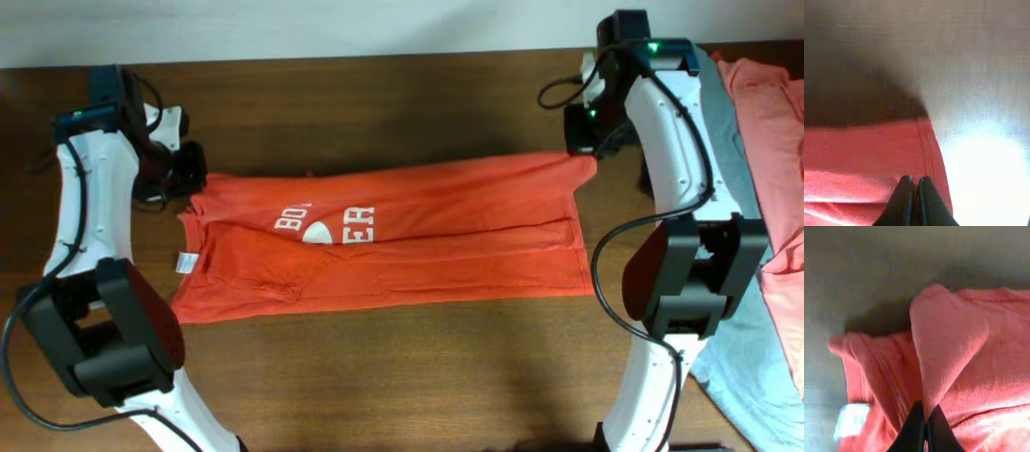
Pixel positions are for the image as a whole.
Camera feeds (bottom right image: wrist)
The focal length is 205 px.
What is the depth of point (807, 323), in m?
0.18
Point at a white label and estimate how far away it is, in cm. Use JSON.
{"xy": [853, 418], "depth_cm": 21.3}
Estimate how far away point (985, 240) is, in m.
0.20
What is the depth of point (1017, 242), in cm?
20.1
